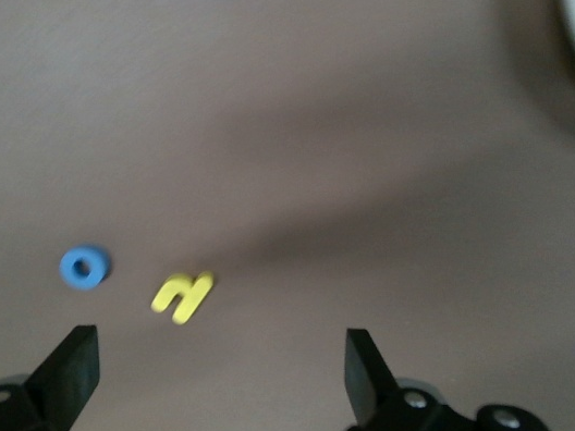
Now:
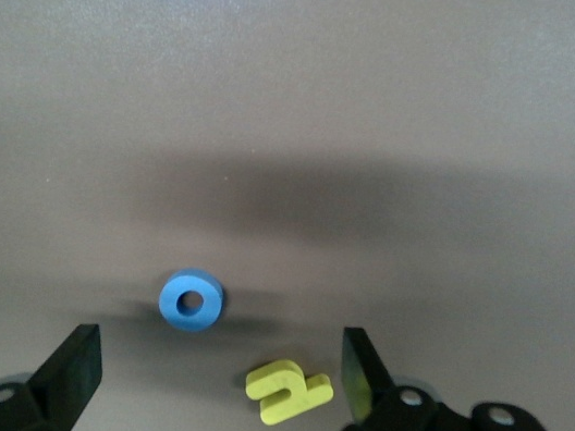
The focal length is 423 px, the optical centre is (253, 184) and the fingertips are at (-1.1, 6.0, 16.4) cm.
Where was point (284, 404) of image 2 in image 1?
[183, 304]
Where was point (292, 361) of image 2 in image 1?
[177, 273]
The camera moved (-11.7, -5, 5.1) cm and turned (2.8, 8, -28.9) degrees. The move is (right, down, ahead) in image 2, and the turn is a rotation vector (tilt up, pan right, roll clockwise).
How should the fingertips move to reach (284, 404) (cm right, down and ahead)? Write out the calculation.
Match in image 1: (183, 304)
Lens distortion: small
Corrected for the turn = (183, 304) rotated by (-2.8, -8, 28.9) degrees = (63, 265)
Disparity in x = 63 − 284 = -221 px
Pixels from centre = 63 − 253 = -190 px
Depth = (focal length × move right − pixels from centre × move ahead) / disparity = (423 × (-11.7) − (-190) × 5.1) / (-221) = (-4949.1 − (-969)) / (-221) = -3980.1 / (-221) = 18.0 cm
Right of the camera ≈ 1.4 cm
Down from the camera ≈ 9.5 cm
Offset = (right, down, depth) − fingertips = (1.4, 9.5, 18.0) − (-1.1, 6.0, 16.4) = (2.5, 3.5, 1.6) cm
Between the fingers? no
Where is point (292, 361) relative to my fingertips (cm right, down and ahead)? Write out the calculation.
Match in image 1: (177, 273)
Lens distortion: small
Corrected for the turn = (177, 273) rotated by (-2.8, -8, 28.9) degrees = (74, 233)
Disparity in x = 74 − 292 = -218 px
Pixels from centre = 74 − 253 = -179 px
Depth = (focal length × move right − pixels from centre × move ahead) / disparity = (423 × (-11.7) − (-179) × 5.1) / (-218) = (-4949.1 − (-912.9)) / (-218) = -4036.2 / (-218) = 18.5 cm
Right of the camera = (x − centre x) × depth / focal length = (292 − 253) × 18.5 / 423 = 1.7 cm
Down from the camera = (y − centre y) × depth / focal length = (361 − 184) × 18.5 / 423 = 7.7 cm
Offset = (right, down, depth) − fingertips = (1.7, 7.7, 18.5) − (-1.1, 6.0, 16.4) = (2.8, 1.7, 2.1) cm
Between the fingers? no
